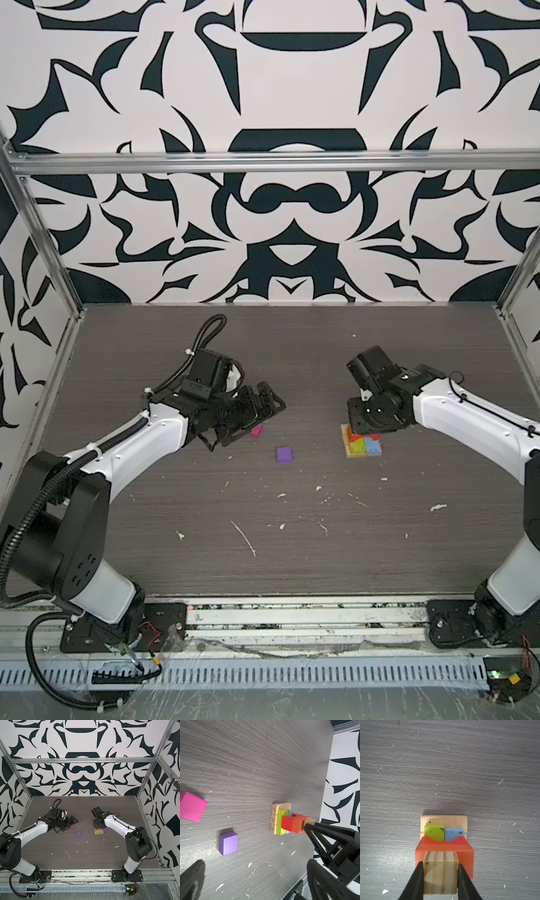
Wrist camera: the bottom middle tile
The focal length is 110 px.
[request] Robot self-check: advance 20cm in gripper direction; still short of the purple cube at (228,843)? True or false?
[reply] False
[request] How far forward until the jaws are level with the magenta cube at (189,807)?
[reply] 6cm
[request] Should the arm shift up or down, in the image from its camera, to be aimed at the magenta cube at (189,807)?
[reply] Up
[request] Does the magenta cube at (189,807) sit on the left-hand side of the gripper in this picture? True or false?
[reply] True
